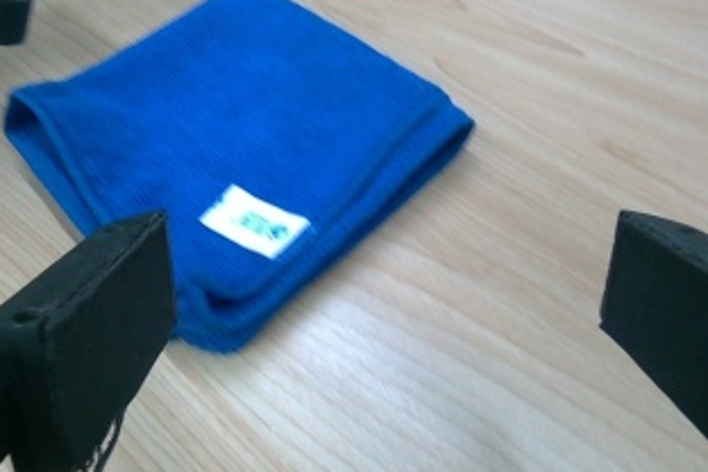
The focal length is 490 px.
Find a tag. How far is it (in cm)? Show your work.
Location: (241, 216)
Edges: (243, 247), (263, 203)
Size in pixels = √((263 - 243)² + (247 - 203)²) = 48 px
True size ≈ 1.9 cm
Depth = focal length × true size / size in pixels = 490 × 1.9 / 48 = 19.4 cm
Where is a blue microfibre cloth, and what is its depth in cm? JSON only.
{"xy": [248, 125], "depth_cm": 21.3}
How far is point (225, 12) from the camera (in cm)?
24.5
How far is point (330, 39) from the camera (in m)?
0.23
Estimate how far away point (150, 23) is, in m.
0.29
